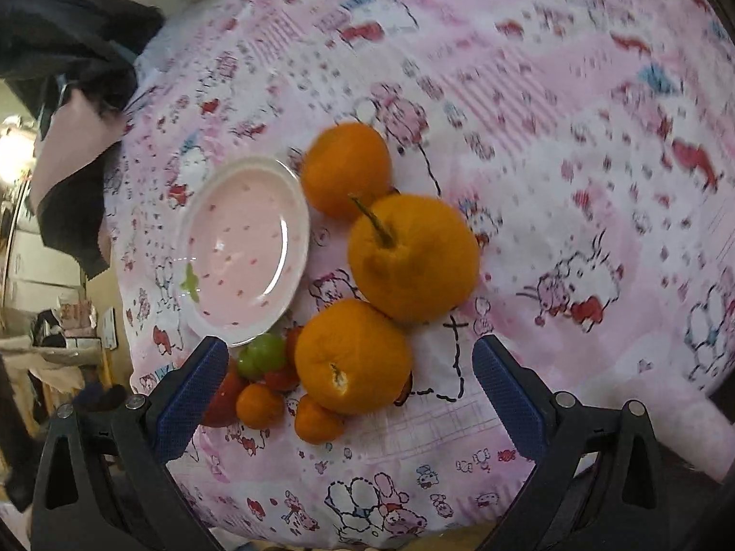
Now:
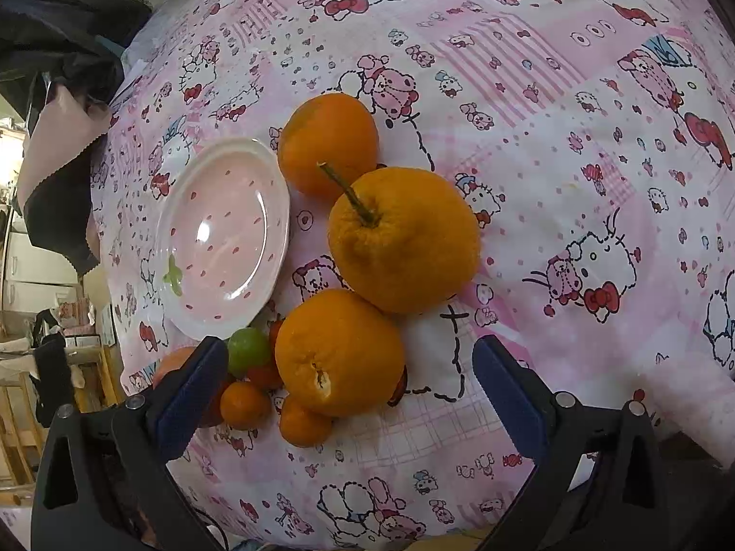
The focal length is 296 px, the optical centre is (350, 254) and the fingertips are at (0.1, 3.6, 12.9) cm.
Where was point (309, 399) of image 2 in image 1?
[326, 397]
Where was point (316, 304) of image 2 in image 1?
[335, 313]
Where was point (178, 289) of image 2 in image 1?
[196, 296]
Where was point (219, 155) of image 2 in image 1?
[240, 172]
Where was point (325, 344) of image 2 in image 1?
[343, 348]
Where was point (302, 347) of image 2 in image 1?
[323, 350]
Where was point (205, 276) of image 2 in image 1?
[223, 285]
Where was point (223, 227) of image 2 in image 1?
[242, 239]
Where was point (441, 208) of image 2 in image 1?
[448, 231]
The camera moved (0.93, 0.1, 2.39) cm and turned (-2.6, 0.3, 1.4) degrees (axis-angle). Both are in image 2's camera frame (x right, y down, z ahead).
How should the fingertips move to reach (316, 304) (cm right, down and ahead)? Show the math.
In image 1: (335, 313)
Lens distortion: small
Corrected for the turn = (335, 313) rotated by (2.6, -0.3, -1.4) degrees = (335, 300)
Disparity in x = 335 − 316 = 19 px
Pixels from centre = 335 − 350 = -15 px
Depth = (focal length × move right − pixels from centre × move ahead) / disparity = (296 × 0.93 − (-15) × 2.39) / 19 = (275.28 − (-35.85)) / 19 = 311.13 / 19 = 16.4 cm
Right of the camera = (x − centre x) × depth / focal length = (316 − 350) × 16.4 / 296 = -1.9 cm
Down from the camera = (y − centre y) × depth / focal length = (304 − 254) × 16.4 / 296 = 2.8 cm
Offset = (right, down, depth) − fingertips = (-1.9, 2.8, 16.4) − (0.1, 3.6, 12.9) = (-2.0, -0.8, 3.5) cm
Between the fingers? no
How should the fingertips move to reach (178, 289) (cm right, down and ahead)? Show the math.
In image 1: (196, 296)
Lens distortion: too large to triangulate
Estimated depth ≈ 28.2 cm
Right of the camera ≈ -18.8 cm
Down from the camera ≈ 3.8 cm
Offset = (right, down, depth) − fingertips = (-18.8, 3.8, 28.2) − (0.1, 3.6, 12.9) = (-18.9, 0.2, 15.3) cm
Between the fingers? no
